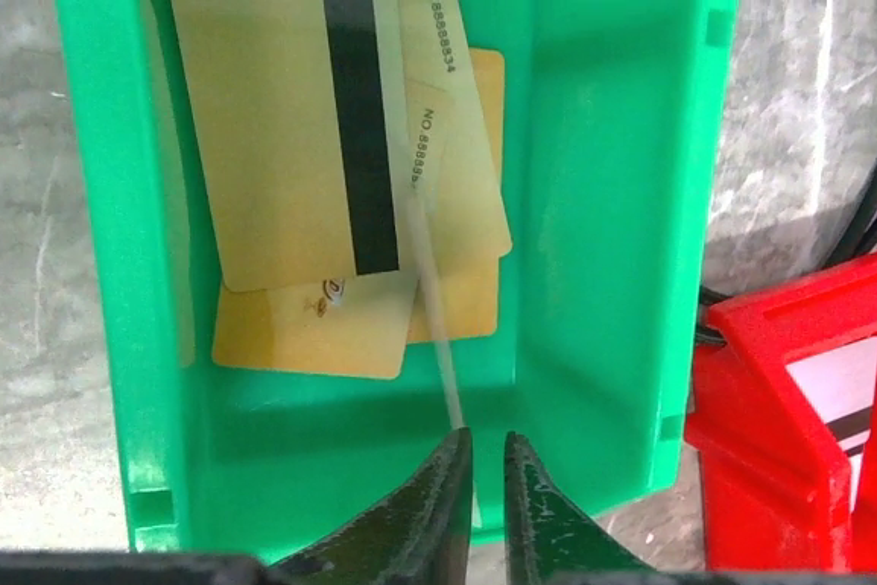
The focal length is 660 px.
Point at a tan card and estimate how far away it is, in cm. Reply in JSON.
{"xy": [304, 155], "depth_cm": 17.1}
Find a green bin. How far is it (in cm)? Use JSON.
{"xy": [259, 452], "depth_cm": 18.9}
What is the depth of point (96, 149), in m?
0.100
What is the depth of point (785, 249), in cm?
26.6
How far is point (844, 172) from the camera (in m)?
0.267
